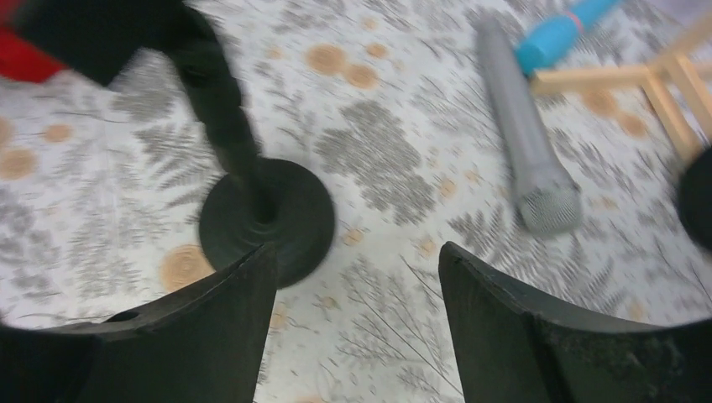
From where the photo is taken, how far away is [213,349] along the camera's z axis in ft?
0.283

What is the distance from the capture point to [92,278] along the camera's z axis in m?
0.270

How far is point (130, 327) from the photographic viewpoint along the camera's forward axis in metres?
0.065

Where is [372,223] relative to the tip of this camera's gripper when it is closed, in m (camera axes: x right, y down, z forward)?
(0.011, -0.003, 0.155)

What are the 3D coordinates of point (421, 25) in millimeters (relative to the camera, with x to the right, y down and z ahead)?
(68, -198, 396)

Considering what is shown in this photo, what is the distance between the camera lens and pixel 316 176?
317 millimetres

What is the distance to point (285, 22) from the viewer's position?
38.1cm

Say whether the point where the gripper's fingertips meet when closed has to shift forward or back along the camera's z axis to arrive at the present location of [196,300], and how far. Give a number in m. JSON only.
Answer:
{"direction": "back", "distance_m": 0.063}

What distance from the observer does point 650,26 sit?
1.399 ft

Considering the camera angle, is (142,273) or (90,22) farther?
(142,273)

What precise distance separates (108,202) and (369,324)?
0.232 metres

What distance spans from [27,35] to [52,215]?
0.253 m

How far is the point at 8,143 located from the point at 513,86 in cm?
44.5

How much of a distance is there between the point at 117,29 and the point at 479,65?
0.354 meters

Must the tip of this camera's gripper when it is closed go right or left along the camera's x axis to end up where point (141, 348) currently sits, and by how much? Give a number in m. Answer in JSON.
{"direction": "left", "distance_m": 0.035}

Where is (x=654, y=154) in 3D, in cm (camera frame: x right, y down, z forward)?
(29.2, -5.0, 35.5)

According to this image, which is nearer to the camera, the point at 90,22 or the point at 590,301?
the point at 90,22

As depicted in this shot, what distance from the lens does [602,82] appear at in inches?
14.43

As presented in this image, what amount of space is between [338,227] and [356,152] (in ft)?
0.240

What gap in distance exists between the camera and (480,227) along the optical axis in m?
0.311

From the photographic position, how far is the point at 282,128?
33.3 centimetres

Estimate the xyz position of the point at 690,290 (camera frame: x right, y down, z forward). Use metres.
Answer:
(0.281, 0.071, 0.305)

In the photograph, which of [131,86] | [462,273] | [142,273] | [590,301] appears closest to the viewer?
[462,273]

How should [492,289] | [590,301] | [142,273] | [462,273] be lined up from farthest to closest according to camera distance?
[590,301] → [142,273] → [462,273] → [492,289]

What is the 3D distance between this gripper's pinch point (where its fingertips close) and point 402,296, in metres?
0.148

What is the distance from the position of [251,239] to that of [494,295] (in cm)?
21.6

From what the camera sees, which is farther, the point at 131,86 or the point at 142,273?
the point at 131,86
